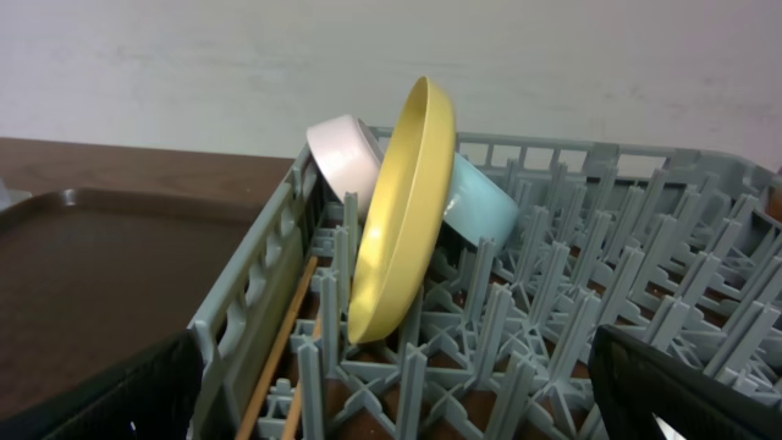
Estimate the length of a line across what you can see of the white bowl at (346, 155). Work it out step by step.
True span ≈ 8.6 cm
Opposite edges: (327, 121), (371, 195)
Span in the image = √((371 - 327)² + (195 - 121)²) = 86 px
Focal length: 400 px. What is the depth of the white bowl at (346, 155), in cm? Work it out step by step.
Distance = focal length × true span / span in the image = 400 × 8.6 / 86 = 40.0 cm
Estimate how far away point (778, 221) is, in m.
0.394
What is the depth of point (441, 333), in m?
0.299
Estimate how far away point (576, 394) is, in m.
0.266
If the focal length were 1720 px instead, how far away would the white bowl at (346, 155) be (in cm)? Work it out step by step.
Distance = focal length × true span / span in the image = 1720 × 8.6 / 86 = 172.0 cm
